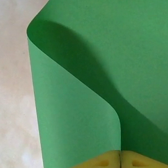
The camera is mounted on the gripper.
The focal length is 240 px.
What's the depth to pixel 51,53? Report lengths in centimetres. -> 12.4cm
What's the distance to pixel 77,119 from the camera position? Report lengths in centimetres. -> 11.4cm
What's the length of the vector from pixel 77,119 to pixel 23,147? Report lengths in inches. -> 1.5in
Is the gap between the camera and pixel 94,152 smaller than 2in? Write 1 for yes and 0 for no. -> 0
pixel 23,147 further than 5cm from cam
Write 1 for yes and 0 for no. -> 1
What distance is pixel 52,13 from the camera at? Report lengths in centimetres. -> 12.7cm
